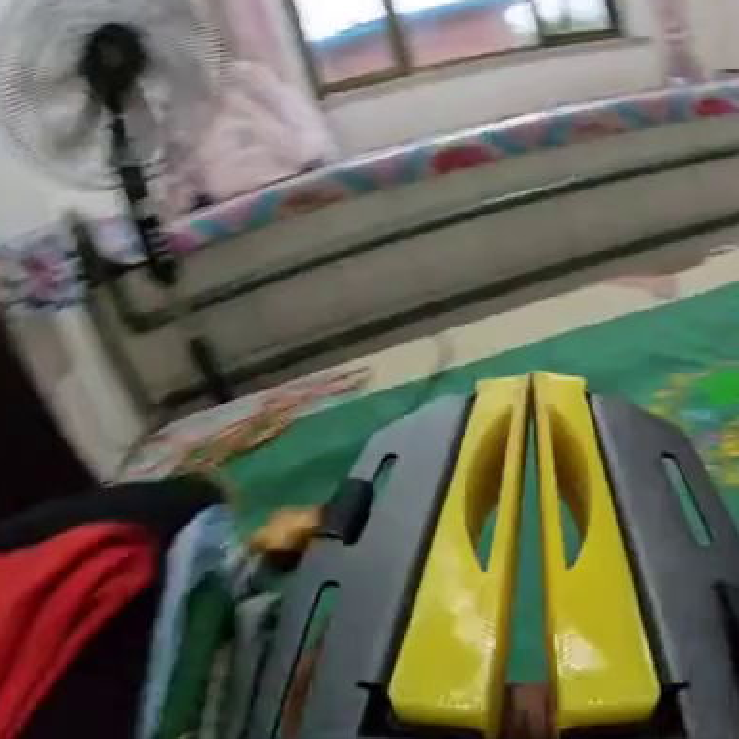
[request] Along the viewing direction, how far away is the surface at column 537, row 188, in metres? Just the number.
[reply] 1.384
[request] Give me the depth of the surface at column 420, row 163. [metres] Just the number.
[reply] 1.368
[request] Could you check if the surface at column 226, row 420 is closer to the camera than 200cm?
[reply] Yes.
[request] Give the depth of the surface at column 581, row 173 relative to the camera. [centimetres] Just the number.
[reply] 136.3
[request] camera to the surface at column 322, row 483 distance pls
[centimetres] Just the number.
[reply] 77.2
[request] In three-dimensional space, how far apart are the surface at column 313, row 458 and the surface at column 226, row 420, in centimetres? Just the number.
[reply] 35.3
